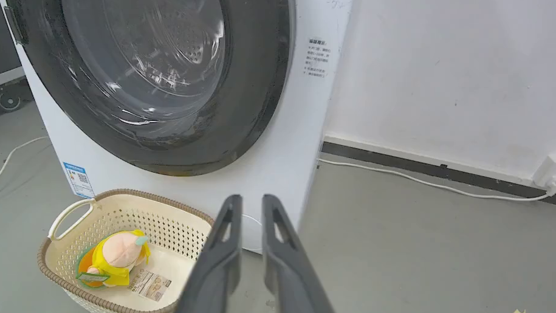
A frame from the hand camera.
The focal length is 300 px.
How wide does the hand have to open to take the plush toy?
Answer:
9.8 cm
What's nearer the camera in this picture, the basket seen at <125, 209> or the plush toy?
Answer:
The plush toy
In the real world, how long is the plush toy?
Answer:
14.4 cm
